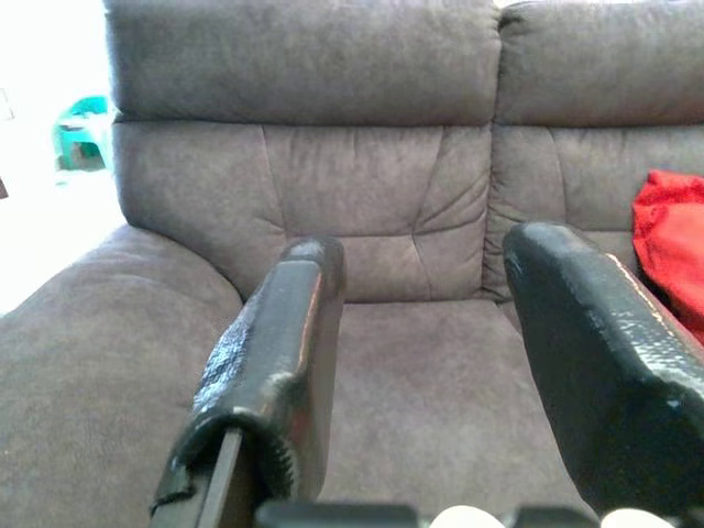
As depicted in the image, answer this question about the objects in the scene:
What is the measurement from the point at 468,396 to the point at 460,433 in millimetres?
63

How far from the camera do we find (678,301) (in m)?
0.679

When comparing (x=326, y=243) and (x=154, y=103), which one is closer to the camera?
(x=326, y=243)

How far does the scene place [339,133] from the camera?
2.514 ft

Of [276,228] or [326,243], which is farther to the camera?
[276,228]

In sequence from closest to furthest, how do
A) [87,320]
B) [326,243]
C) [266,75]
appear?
[326,243]
[87,320]
[266,75]

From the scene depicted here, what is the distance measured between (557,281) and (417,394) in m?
0.529

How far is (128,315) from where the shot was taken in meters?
0.560

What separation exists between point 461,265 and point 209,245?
444 millimetres

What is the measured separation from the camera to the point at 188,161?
73.2 centimetres

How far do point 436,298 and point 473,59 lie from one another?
1.360 ft

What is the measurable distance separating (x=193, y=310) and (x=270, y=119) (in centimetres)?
33.7

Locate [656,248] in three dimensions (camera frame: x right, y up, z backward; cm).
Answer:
(52.2, 0.9, -76.2)

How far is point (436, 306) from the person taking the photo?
0.792 meters

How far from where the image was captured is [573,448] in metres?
0.071

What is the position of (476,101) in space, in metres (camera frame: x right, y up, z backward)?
(0.218, 0.265, -0.780)

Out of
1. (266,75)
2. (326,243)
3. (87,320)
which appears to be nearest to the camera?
(326,243)

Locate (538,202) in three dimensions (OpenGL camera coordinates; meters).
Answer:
(0.340, 0.092, -0.814)

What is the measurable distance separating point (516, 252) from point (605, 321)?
3.2 cm

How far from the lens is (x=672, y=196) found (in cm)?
79.7

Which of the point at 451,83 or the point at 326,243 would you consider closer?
the point at 326,243

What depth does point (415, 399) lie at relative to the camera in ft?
1.846

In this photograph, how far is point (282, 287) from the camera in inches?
2.75
